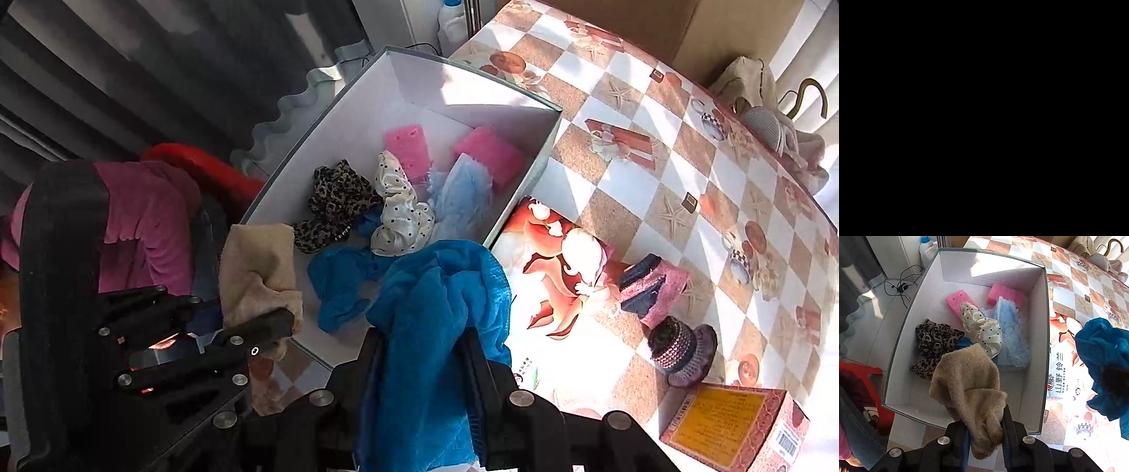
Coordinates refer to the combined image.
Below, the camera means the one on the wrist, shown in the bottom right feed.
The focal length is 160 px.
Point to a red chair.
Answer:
(840, 366)

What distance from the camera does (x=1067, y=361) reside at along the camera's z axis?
0.233 metres

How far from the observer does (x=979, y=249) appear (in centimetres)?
38.7

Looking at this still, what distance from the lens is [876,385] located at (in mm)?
772

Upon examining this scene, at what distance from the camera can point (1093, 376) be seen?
110mm

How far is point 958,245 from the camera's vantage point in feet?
2.897

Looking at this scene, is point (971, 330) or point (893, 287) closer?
point (971, 330)

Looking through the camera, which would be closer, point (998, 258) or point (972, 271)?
point (998, 258)

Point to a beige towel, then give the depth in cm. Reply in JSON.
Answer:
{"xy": [972, 384], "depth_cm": 10.2}

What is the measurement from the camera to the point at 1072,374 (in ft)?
0.746

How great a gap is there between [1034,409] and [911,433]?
8.28 inches

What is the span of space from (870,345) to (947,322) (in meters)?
0.842

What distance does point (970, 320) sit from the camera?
232mm

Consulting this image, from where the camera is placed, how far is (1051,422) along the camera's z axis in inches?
10.45

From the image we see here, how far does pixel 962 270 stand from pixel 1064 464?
1.132 ft

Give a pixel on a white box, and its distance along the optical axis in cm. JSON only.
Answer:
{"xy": [1044, 337], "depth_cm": 22.3}

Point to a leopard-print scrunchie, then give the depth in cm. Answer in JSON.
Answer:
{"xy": [934, 343], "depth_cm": 24.2}

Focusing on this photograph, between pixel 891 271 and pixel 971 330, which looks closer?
pixel 971 330

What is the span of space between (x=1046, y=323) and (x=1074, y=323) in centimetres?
8.5

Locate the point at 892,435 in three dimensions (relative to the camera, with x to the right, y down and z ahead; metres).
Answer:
(-0.169, 0.144, 0.230)

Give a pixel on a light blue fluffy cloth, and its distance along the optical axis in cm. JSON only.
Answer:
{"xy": [1012, 337], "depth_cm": 26.6}

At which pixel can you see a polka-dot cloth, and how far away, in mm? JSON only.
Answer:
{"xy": [984, 329], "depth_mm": 224}

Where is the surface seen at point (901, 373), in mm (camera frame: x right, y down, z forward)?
(-123, 26, 214)
